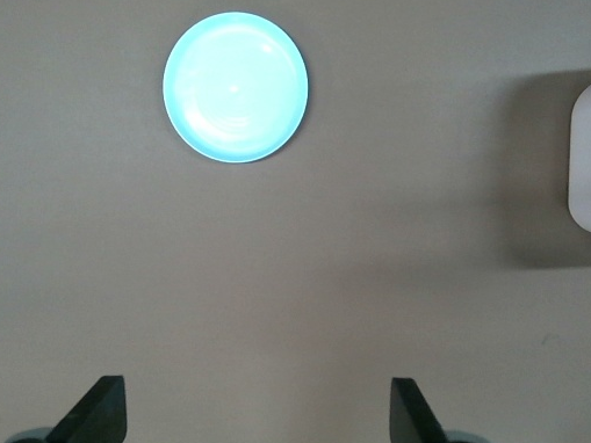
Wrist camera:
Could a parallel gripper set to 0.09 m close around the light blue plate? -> no
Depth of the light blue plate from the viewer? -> 0.576 m
